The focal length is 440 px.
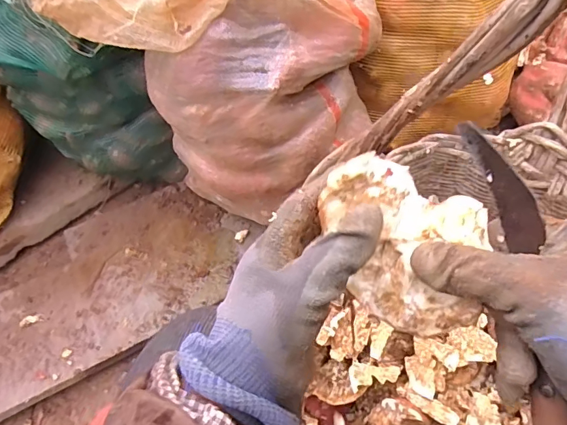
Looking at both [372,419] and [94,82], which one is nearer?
[372,419]

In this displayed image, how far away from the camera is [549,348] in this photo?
199 millimetres

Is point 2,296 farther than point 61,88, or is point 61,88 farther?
point 2,296

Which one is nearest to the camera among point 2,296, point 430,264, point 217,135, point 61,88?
point 430,264

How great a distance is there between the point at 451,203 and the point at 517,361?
90 mm

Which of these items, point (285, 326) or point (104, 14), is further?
point (104, 14)

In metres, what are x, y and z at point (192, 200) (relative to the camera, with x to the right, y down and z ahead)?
(-0.175, -0.023, 0.878)

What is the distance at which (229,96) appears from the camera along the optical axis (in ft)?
1.85

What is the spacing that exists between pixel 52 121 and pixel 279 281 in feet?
2.22

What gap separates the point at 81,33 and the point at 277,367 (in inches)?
18.73

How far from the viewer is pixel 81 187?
92.9 centimetres

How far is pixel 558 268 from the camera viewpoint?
8.08 inches

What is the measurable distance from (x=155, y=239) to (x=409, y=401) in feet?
1.73

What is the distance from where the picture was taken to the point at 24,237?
87.7 centimetres

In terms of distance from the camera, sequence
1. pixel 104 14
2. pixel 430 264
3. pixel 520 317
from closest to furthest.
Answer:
pixel 520 317 < pixel 430 264 < pixel 104 14

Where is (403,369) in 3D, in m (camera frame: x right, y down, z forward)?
(0.148, 0.192, 0.533)

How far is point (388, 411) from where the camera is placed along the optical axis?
523 millimetres

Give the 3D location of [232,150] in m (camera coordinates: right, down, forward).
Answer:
(-0.070, -0.087, 0.622)

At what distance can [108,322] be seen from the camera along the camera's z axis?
0.73 metres

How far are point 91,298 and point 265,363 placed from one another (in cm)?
62.8

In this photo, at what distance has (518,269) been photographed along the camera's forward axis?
0.687 ft

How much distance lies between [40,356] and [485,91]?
2.787ft

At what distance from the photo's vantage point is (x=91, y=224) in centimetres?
87.4
